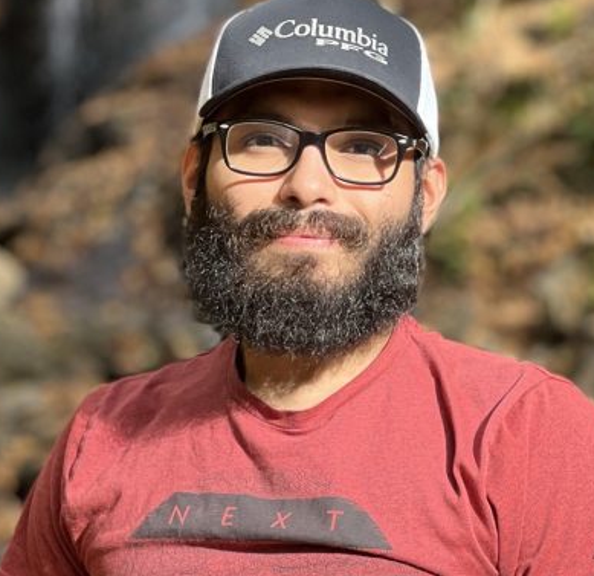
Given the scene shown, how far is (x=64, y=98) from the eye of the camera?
1958cm

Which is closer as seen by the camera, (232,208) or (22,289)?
(232,208)

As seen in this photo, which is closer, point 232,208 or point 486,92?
point 232,208

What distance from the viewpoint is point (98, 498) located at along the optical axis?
2.08 meters

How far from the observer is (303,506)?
193cm

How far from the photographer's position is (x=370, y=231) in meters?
2.12

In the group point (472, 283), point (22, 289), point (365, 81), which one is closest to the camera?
point (365, 81)

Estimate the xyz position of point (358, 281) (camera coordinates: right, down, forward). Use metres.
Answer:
(0.08, -0.01, 2.06)

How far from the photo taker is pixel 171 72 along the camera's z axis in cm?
1772

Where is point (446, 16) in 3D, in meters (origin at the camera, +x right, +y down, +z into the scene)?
(1.48, -2.70, 15.47)

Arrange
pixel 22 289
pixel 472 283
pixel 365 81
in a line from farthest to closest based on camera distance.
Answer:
pixel 22 289
pixel 472 283
pixel 365 81

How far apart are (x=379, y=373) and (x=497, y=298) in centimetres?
1024

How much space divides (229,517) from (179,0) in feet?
57.6

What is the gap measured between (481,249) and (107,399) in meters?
10.6

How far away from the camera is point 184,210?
2.43 meters

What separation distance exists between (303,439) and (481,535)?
0.87 feet

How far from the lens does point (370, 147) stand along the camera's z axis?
2116 mm

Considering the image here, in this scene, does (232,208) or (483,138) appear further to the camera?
(483,138)

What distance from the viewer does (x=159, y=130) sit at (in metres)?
16.5

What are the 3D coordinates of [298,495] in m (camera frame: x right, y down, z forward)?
(0.00, 0.26, 1.94)

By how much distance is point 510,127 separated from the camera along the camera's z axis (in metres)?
13.4

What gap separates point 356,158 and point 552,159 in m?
11.3

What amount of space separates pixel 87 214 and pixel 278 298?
14718mm
